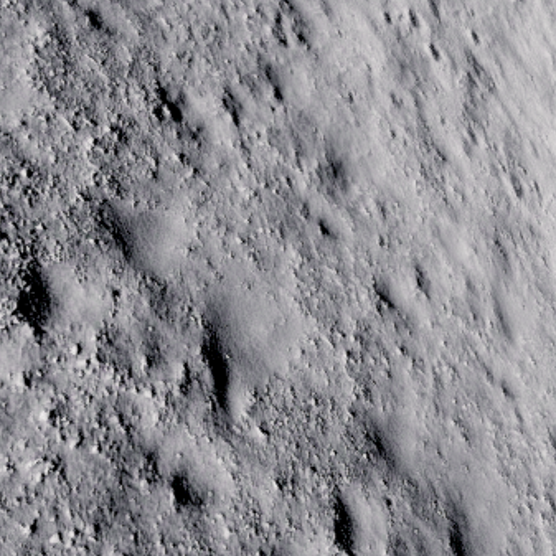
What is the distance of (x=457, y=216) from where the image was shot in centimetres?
989

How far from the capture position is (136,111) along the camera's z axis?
669cm

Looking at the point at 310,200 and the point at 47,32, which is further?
the point at 310,200

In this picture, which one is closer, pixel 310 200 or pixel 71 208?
pixel 71 208

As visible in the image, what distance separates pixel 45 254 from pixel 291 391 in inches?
122

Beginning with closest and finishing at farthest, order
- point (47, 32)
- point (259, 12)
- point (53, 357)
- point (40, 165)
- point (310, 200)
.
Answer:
1. point (53, 357)
2. point (40, 165)
3. point (47, 32)
4. point (310, 200)
5. point (259, 12)

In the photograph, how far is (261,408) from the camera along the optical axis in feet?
19.9

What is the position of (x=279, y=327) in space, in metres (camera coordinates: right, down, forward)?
(0.03, 0.61, 6.63)

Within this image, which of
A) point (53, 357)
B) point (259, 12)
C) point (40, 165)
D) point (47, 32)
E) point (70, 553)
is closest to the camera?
point (70, 553)

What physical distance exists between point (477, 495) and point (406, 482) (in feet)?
4.51

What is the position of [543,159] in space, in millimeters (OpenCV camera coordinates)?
(6533, -2916, 12568)

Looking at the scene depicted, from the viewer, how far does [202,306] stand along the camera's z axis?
6140mm

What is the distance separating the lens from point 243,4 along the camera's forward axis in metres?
8.79

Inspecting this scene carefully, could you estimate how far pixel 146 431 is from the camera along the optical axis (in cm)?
526

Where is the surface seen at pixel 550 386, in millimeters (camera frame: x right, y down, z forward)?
(4885, 1944, 9295)

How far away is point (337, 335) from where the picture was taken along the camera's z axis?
23.3 feet

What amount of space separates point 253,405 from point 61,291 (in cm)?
237

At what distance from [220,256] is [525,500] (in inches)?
232

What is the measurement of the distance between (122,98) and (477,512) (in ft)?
23.8

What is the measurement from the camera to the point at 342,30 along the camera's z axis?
33.8 ft

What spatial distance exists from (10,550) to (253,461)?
7.66 feet

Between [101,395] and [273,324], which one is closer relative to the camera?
[101,395]

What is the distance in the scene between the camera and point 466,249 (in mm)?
9607
